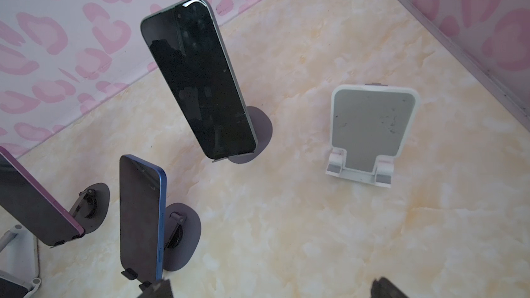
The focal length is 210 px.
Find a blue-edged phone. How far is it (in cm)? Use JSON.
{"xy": [142, 178], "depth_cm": 23.0}
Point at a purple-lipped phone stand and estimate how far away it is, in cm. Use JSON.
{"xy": [182, 220], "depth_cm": 29.3}
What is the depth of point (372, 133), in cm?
19.3
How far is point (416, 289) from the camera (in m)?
0.198
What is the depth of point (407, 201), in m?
0.222
